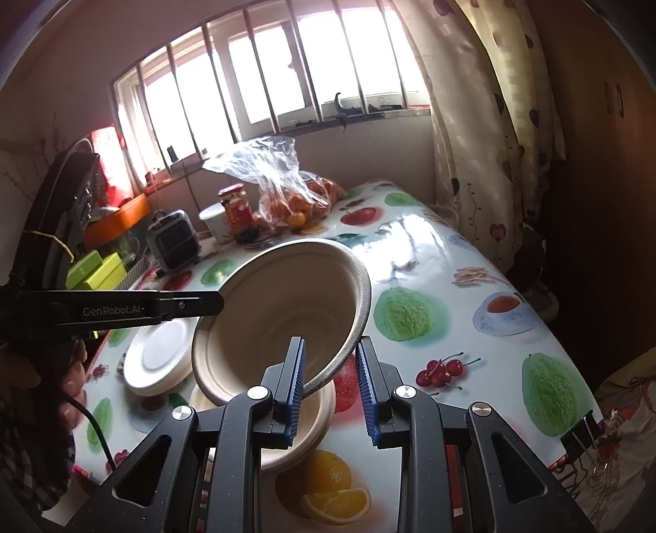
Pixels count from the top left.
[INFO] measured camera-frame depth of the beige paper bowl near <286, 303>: 20.1 centimetres
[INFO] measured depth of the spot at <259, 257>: 19.7 centimetres
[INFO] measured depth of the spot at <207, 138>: 68.7 centimetres
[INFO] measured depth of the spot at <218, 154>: 55.6 centimetres
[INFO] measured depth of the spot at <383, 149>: 70.9 centimetres
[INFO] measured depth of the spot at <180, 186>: 74.6 centimetres
